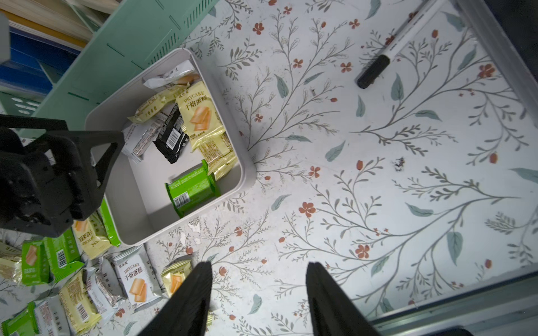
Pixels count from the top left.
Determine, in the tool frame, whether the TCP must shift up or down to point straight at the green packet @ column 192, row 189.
down
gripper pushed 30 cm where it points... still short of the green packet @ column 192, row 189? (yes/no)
no
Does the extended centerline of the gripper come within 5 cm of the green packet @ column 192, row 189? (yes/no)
no
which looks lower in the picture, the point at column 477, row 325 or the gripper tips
the point at column 477, row 325
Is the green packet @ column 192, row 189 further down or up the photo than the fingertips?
up
